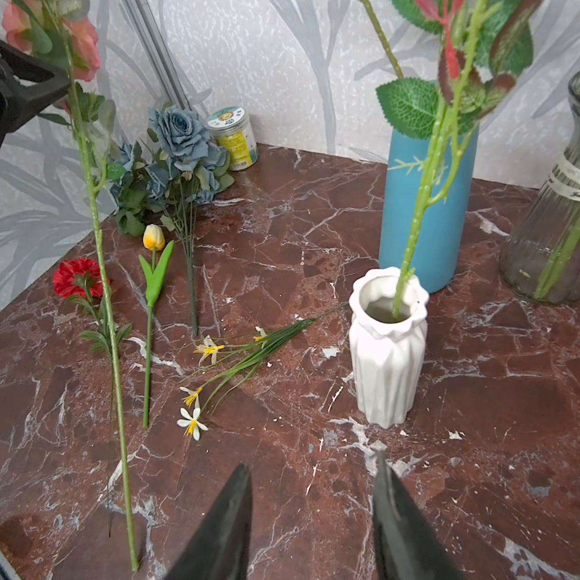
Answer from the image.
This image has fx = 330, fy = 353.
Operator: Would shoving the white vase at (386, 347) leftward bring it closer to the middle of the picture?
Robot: yes
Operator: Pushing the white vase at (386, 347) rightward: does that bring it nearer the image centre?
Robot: no
